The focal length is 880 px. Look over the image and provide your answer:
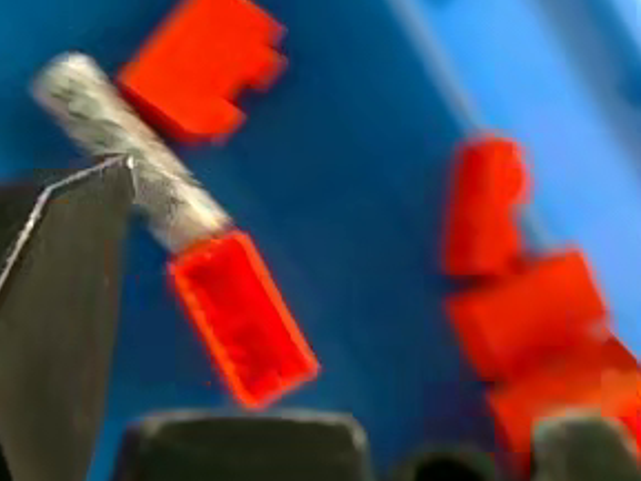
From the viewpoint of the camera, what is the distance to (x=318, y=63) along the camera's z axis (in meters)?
0.20

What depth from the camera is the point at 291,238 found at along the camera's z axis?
193mm

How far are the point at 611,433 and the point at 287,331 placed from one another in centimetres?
13.0

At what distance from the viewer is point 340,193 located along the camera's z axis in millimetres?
199

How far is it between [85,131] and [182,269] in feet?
0.11

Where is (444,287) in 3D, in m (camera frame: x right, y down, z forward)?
(0.029, 0.010, 0.203)

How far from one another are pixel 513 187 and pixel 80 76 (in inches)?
3.87

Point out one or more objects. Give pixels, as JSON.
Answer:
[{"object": "battery", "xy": [131, 149]}]

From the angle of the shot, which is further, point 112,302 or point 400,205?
point 400,205

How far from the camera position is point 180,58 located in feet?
0.60

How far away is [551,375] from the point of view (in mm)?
192

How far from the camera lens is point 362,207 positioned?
0.20 metres

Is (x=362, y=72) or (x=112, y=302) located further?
(x=362, y=72)

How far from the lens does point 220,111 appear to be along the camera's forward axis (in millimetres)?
185

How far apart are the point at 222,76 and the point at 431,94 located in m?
0.05

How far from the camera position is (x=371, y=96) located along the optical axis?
0.666 feet

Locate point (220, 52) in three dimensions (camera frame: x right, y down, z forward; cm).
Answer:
(-2.1, -4.1, 18.7)

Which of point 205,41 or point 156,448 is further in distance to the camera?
point 205,41
